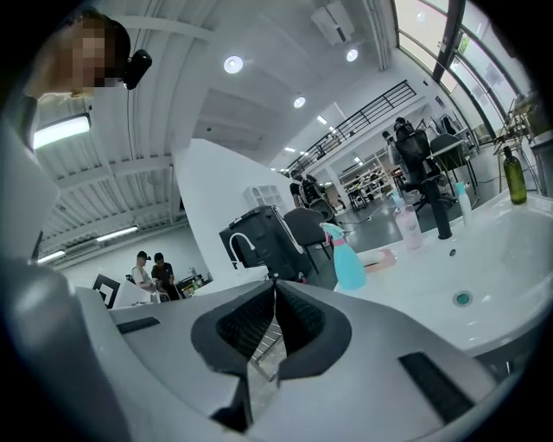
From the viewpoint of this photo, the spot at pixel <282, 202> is 11.8 ft away.
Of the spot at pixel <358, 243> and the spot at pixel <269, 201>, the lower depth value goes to the spot at pixel <358, 243>.
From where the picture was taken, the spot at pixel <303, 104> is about 13.9 ft away.
